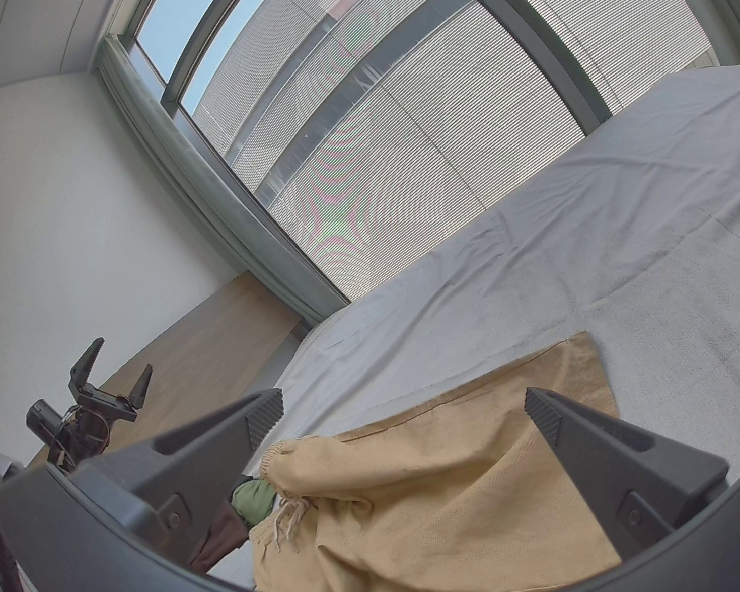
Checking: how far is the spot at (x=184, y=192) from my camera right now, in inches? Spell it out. Forty-seven inches.
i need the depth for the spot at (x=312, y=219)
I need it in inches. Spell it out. Forty-nine inches.
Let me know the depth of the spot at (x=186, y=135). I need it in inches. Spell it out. Forty-five inches.
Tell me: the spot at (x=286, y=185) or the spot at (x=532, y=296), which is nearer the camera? The spot at (x=532, y=296).
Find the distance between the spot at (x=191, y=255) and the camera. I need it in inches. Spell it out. Forty-eight inches.
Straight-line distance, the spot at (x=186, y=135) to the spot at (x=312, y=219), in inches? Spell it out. Thirty-six inches.
